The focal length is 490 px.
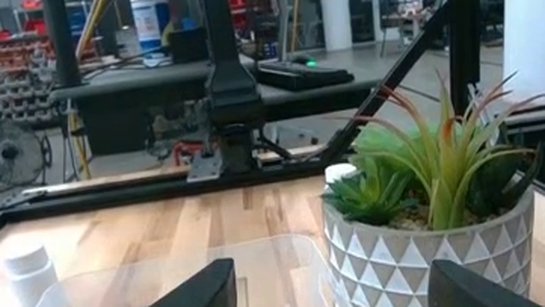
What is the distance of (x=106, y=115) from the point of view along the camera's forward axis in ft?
3.978

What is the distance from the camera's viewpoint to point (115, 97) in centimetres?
118.5

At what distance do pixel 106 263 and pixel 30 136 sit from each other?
3.398 m

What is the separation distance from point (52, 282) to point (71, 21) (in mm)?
888

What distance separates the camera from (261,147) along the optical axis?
809mm

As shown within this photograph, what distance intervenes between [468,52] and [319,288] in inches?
19.76

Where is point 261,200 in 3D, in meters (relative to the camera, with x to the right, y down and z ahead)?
(-0.015, 0.069, 0.712)

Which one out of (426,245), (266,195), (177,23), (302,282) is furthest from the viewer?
(177,23)

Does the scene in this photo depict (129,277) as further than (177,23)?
No

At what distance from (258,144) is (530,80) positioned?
3.678m

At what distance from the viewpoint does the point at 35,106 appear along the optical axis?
3.961 m

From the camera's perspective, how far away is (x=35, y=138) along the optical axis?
11.847 ft

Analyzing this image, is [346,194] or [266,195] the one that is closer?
[346,194]

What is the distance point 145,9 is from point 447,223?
4.704 ft

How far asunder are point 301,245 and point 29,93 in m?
3.960

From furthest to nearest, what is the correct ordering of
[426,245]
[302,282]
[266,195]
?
[266,195]
[302,282]
[426,245]

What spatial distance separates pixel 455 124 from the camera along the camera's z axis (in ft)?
0.881

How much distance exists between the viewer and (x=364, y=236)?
0.281 meters

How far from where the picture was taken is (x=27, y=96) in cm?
393.5

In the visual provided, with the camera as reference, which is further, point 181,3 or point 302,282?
point 181,3

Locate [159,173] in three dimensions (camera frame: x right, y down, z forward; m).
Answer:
(-0.194, 0.035, 0.848)

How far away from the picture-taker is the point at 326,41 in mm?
4079

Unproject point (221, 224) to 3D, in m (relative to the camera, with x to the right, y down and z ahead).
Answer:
(-0.068, 0.096, 0.653)
